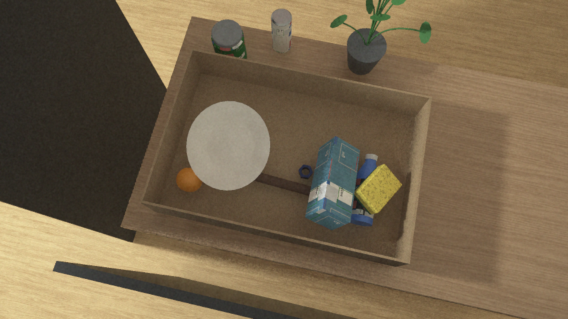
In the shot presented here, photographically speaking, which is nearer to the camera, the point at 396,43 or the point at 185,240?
the point at 185,240

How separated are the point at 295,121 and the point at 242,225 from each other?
33.7 centimetres

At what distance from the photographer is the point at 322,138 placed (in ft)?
3.602

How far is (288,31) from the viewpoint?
3.561ft

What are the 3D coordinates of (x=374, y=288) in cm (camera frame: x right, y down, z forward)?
(37.0, 52.9, 172.0)

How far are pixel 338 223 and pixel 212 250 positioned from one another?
38.10 inches

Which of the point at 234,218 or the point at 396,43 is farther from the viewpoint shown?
the point at 396,43

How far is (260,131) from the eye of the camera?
983 millimetres

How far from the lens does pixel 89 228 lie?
137.8 cm

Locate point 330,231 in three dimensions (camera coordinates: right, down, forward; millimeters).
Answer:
(114, 177, 1025)

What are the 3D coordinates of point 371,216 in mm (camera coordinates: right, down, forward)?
(207, 135, 989)

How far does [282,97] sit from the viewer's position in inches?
44.58

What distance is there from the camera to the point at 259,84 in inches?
44.78

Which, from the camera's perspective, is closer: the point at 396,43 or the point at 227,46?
the point at 227,46

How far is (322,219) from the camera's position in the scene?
0.928m

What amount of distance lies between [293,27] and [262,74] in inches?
43.61

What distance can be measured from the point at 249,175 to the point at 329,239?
0.252 meters

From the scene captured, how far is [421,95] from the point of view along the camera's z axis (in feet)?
3.300

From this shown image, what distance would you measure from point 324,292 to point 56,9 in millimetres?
1351

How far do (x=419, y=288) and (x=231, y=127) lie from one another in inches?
23.14

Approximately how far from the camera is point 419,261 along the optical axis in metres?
1.007
